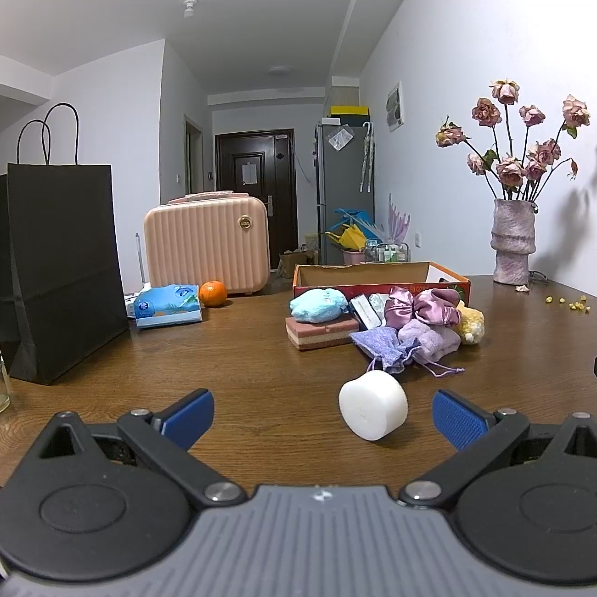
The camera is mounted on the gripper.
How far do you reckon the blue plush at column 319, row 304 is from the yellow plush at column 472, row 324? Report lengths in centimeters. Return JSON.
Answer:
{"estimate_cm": 22.9}
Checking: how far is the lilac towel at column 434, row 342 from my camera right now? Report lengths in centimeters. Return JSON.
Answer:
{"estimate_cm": 42.1}
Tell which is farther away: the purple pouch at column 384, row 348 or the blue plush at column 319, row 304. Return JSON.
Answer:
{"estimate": "blue plush"}
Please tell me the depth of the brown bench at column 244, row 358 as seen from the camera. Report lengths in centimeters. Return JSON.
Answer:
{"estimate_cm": 48.0}
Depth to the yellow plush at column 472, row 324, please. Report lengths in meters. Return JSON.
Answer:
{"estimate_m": 0.472}
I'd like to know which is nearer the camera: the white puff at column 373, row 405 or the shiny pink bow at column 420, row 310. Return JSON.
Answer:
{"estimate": "white puff"}
